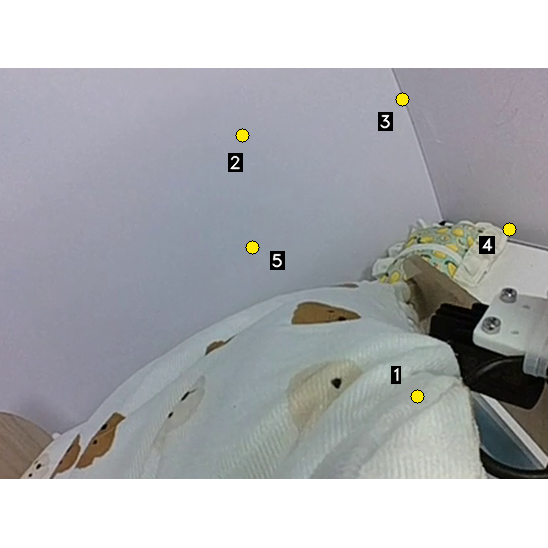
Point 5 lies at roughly 63.9 centimeters from the camera.
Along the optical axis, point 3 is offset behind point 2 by 9.9 centimeters.
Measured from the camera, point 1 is 10.2 centimeters away.
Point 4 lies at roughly 65.6 centimeters from the camera.
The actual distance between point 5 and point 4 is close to 42.7 centimeters.
